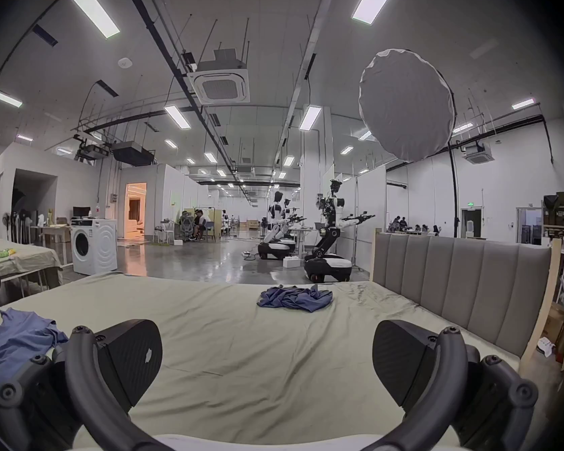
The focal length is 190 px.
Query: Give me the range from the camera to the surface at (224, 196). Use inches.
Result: 307 in
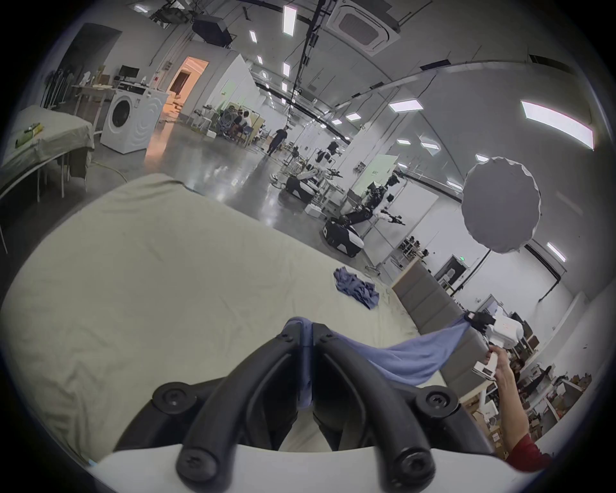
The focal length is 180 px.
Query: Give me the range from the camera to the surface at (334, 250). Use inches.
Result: 111 in
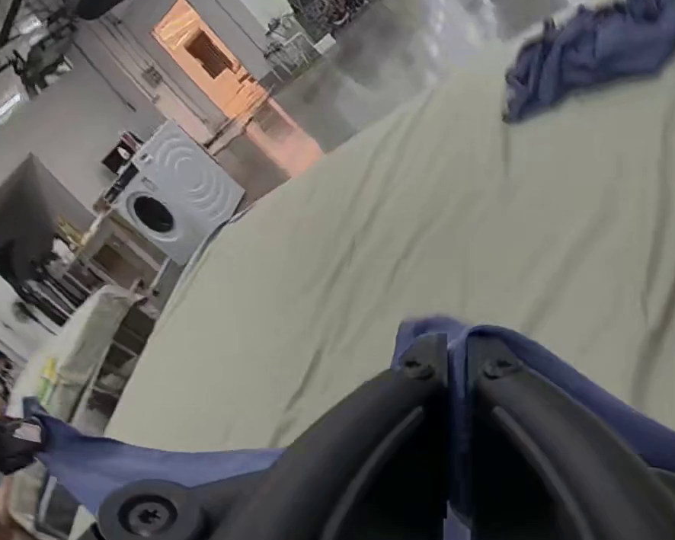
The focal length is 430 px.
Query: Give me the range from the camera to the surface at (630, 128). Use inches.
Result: 16 in
